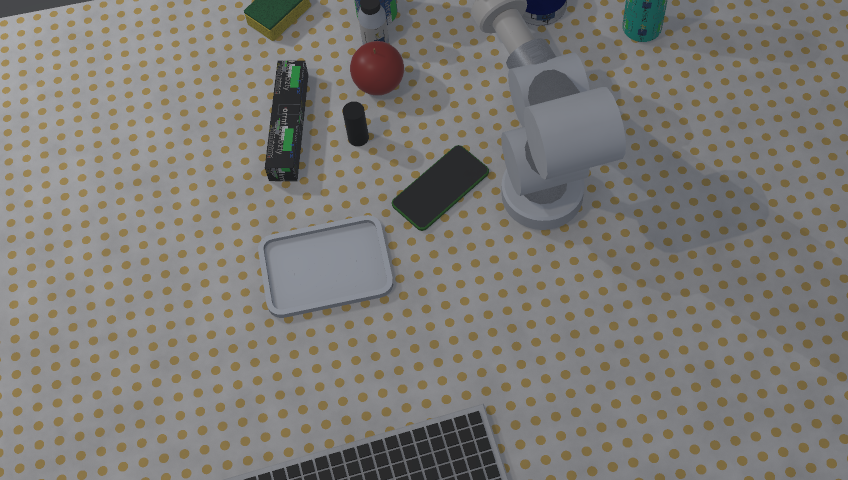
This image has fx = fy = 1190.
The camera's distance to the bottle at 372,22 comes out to 6.0 feet.
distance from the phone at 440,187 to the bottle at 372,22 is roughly 0.9 feet
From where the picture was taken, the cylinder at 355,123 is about 5.7 feet away.
